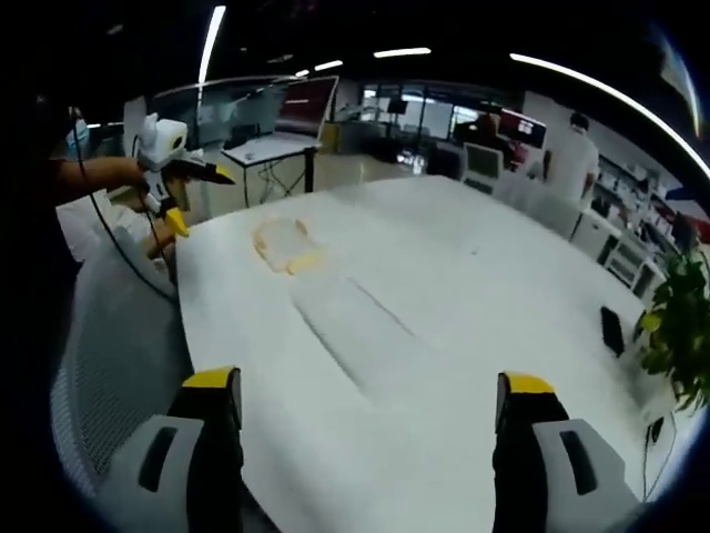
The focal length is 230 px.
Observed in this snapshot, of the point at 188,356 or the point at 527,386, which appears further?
the point at 188,356

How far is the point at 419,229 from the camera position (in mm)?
577

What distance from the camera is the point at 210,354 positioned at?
25.1cm

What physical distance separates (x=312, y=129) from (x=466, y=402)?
80.2cm

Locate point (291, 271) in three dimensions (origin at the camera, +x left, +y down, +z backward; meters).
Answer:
(0.127, 0.001, -0.398)

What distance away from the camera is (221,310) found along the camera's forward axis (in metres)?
0.312

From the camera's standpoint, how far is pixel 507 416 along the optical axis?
0.064m

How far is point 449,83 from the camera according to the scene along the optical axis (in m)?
3.272

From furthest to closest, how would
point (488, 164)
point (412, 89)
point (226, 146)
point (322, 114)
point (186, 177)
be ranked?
point (412, 89)
point (488, 164)
point (226, 146)
point (322, 114)
point (186, 177)

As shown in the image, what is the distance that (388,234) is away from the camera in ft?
1.763

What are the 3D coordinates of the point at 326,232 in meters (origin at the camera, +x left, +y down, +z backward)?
(0.083, -0.085, -0.518)

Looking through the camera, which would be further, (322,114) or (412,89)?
(412,89)

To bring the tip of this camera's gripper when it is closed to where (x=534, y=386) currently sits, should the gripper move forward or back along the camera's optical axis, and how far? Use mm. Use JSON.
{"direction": "back", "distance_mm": 55}

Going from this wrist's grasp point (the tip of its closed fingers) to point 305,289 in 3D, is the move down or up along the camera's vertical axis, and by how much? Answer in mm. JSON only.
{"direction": "up", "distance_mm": 25}

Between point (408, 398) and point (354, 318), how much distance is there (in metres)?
0.138

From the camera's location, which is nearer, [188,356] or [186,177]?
[188,356]

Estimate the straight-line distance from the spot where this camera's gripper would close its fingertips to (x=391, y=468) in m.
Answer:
0.154

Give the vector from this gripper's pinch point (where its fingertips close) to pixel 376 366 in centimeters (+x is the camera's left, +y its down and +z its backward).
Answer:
(-0.5, 6.4, -14.7)

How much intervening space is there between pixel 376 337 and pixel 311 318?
0.317 feet

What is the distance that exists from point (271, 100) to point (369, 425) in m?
5.608

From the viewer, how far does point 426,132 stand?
394.5 centimetres

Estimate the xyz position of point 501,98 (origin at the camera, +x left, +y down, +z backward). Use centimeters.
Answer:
(-260.2, -324.8, -295.3)

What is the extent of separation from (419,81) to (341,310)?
5166mm

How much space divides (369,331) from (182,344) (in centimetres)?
29.0

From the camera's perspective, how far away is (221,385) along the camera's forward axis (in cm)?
7.9

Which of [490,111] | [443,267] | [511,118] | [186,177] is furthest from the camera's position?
[490,111]

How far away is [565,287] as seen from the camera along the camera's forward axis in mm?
450
